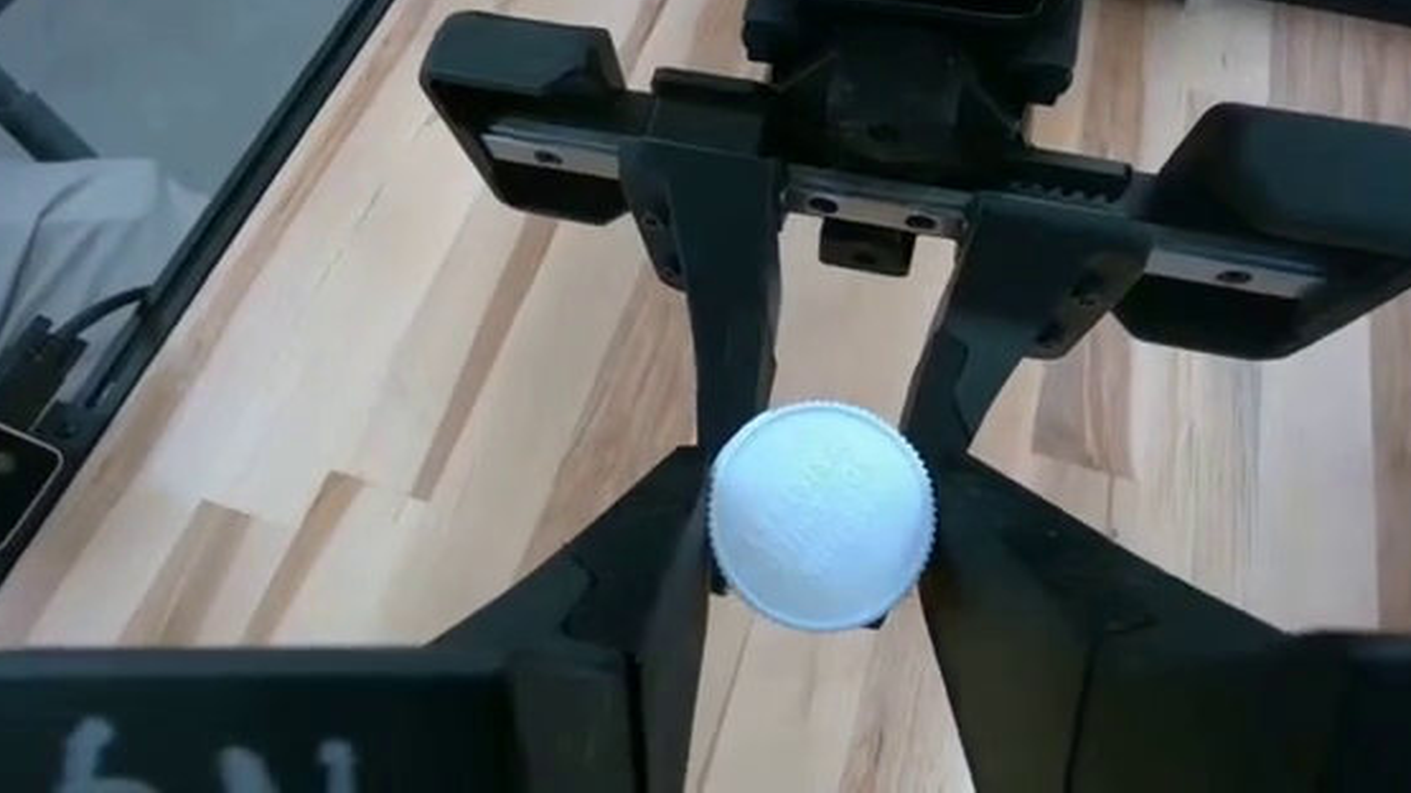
1. Is the white cap at (822,486)'s width under 0.014m?
No
